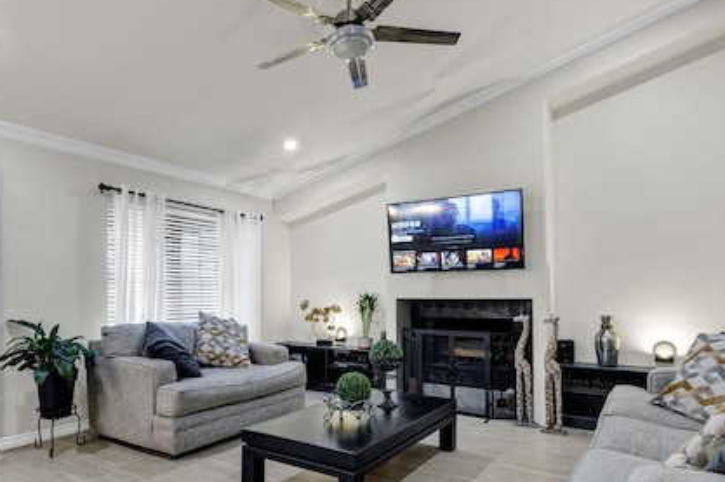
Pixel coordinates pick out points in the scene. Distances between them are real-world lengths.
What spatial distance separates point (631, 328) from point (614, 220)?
0.96 metres

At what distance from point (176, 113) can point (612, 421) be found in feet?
11.9

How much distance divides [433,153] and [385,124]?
0.61m

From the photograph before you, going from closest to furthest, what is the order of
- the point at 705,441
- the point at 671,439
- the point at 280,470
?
the point at 705,441
the point at 671,439
the point at 280,470

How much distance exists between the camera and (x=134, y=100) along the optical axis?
3.57 metres

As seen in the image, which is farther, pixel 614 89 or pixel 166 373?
pixel 614 89

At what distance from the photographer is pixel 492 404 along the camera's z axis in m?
4.69

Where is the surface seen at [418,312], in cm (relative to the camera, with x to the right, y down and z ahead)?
(56, 78, 535)

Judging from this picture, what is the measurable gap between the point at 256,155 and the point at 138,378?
2577 mm

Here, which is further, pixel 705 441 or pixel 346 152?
pixel 346 152

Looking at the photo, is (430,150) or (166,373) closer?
(166,373)

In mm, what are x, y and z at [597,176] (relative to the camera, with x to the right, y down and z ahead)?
(2081, -550, 4889)

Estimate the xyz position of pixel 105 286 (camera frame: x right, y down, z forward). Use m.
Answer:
(-2.33, 0.41, 4.15)

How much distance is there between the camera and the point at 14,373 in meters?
3.38

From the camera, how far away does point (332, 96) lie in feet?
13.7

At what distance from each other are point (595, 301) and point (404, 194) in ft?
6.77

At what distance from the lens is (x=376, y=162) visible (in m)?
5.63

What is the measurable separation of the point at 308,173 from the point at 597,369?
357 centimetres

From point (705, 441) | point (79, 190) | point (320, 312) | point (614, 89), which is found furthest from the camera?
point (320, 312)

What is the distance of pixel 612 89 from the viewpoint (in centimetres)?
491

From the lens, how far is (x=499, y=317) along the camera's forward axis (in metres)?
4.89

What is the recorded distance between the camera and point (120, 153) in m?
4.38

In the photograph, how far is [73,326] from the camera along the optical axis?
3849mm
